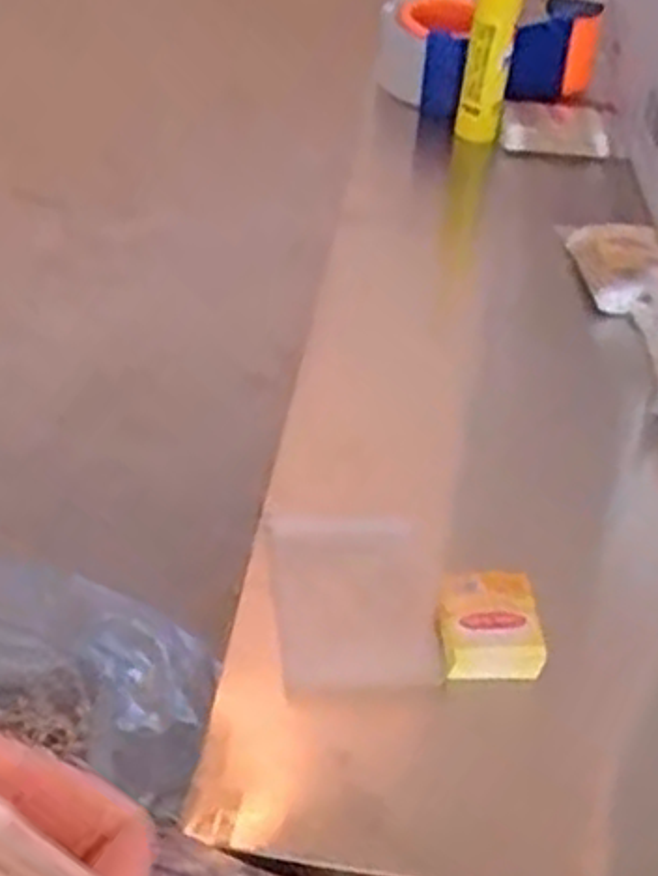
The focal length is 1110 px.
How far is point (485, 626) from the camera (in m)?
0.466
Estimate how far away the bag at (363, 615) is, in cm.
49.6
